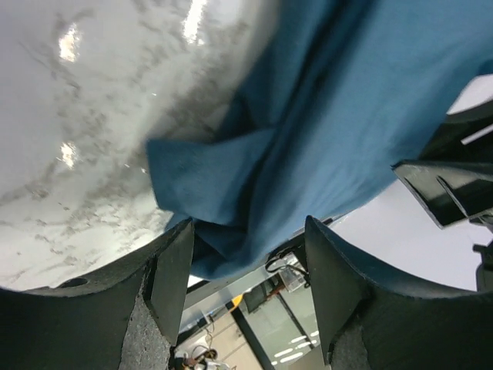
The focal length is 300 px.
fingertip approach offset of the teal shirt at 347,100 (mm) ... 20
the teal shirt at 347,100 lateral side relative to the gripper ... right
